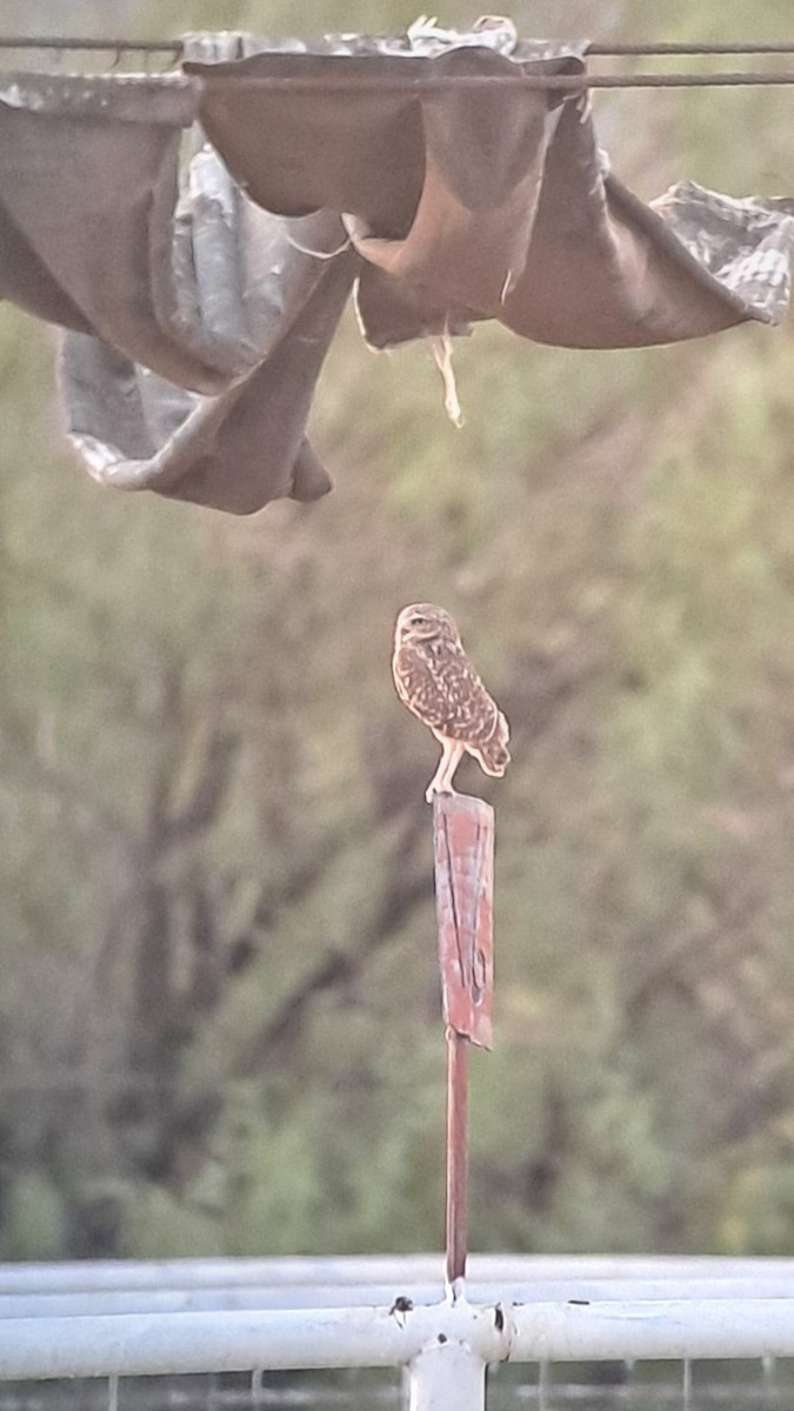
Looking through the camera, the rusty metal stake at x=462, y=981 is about 2.9 m away.
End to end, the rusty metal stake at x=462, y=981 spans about 0.6 m.
